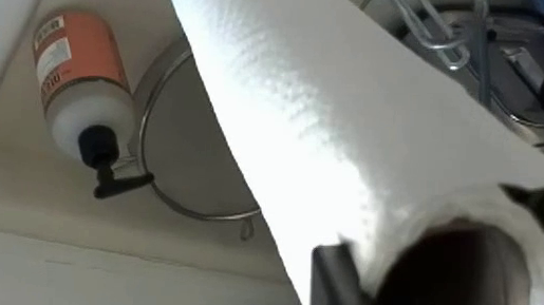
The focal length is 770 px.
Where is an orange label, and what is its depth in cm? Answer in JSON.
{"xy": [73, 37], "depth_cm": 58.1}
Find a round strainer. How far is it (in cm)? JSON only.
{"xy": [181, 151], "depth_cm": 70.5}
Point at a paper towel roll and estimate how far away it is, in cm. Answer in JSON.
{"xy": [378, 158], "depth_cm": 15.9}
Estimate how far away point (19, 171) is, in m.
0.681
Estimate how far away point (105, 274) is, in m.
0.695
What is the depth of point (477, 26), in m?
0.672
